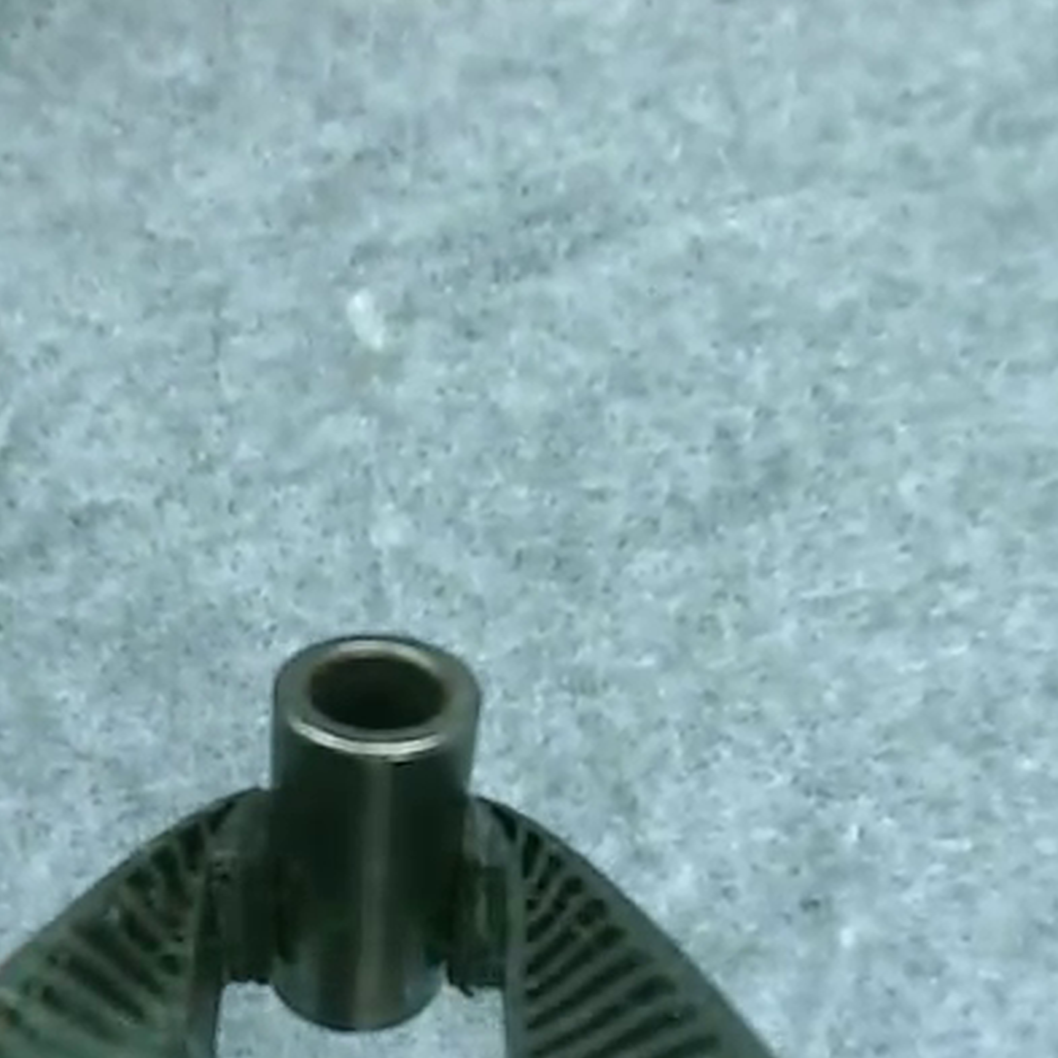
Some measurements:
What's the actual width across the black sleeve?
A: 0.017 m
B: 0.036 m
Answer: A
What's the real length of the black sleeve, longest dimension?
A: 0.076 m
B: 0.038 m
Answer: B
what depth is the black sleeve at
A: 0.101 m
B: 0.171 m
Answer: A
